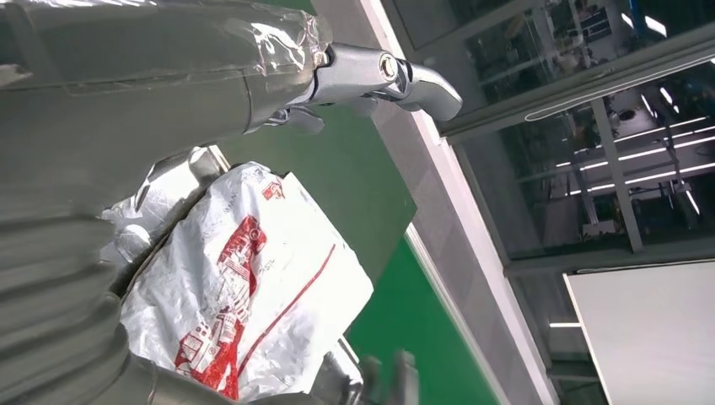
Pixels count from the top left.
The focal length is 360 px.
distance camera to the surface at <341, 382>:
16.4 inches
